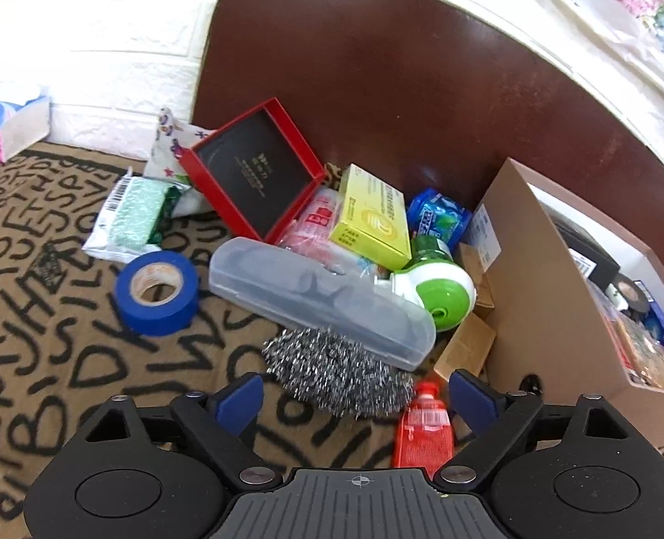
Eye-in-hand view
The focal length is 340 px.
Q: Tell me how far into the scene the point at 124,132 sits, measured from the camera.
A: Roughly 34.9 centimeters.
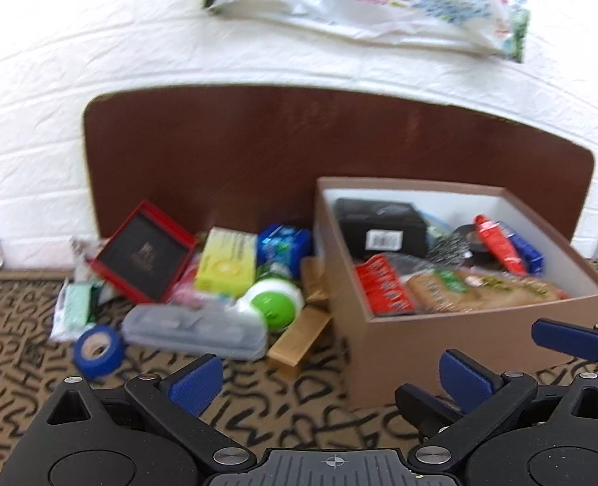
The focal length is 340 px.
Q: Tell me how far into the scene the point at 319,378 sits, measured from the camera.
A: Roughly 31.7 centimeters.
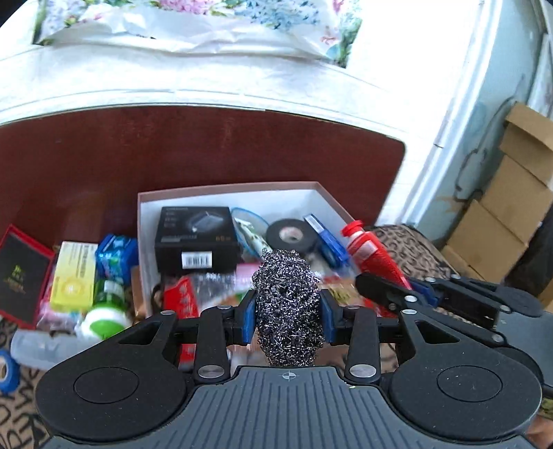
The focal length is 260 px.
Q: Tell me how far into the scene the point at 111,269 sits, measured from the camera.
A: Roughly 30.3 centimeters.
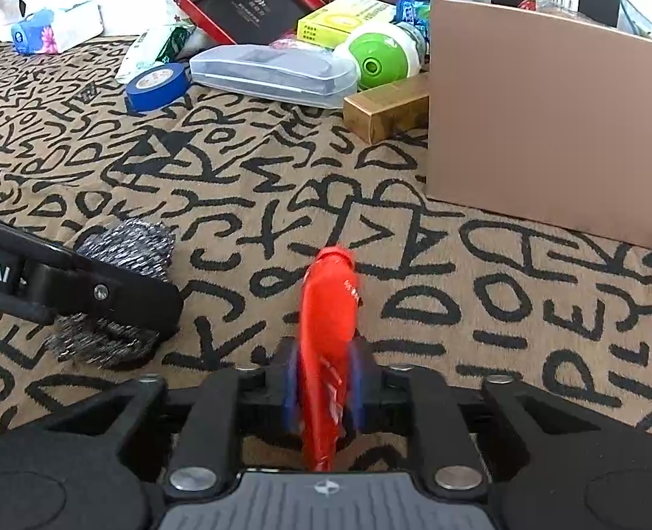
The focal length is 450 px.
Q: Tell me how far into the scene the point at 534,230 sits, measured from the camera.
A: Roughly 23.1 centimeters.
